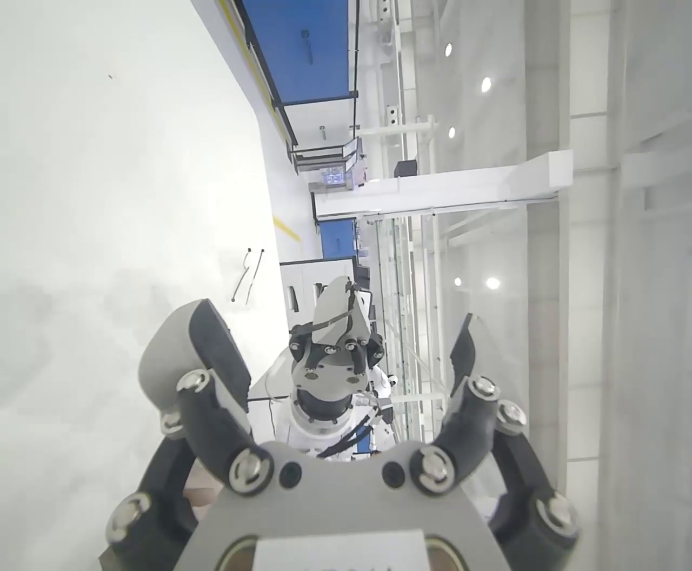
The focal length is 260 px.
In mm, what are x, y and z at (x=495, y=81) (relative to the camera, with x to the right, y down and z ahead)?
(1786, -2506, 2728)

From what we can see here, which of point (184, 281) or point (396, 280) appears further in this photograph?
point (396, 280)

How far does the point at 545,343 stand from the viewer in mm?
2662

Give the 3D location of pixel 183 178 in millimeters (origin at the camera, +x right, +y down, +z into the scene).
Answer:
(-192, -152, 303)

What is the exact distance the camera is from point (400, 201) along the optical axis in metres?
2.93

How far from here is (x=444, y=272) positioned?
4345 millimetres

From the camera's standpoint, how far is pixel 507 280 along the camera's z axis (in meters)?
3.03

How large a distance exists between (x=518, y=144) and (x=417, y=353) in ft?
11.64

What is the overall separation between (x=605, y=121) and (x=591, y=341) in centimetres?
189.2

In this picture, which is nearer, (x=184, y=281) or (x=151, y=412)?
(x=151, y=412)

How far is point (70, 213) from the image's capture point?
167 millimetres

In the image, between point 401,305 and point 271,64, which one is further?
point 401,305

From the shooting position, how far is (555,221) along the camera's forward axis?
2424mm

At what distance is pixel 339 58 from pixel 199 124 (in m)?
2.60

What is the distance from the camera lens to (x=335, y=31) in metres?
1.88

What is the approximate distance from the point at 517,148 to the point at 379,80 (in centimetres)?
234.0

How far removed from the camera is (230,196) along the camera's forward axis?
1.414 ft
